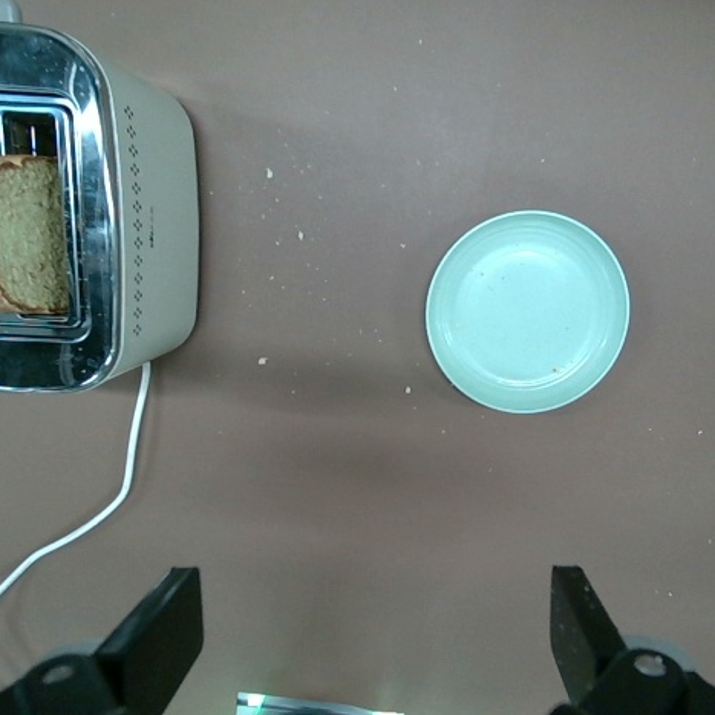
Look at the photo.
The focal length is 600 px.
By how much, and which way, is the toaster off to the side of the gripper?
About 25.3cm left, I think.

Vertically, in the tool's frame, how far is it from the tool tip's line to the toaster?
That's 21.6cm up, gripper frame.

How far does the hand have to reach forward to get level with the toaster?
About 23.7cm along the axis.

